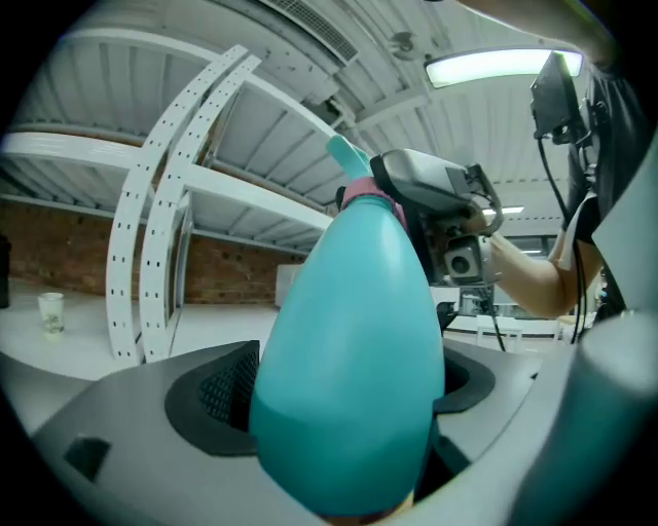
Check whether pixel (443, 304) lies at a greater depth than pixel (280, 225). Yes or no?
yes
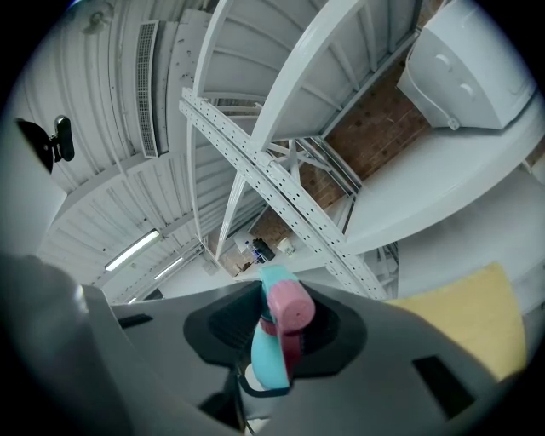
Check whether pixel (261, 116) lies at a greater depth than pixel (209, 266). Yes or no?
no
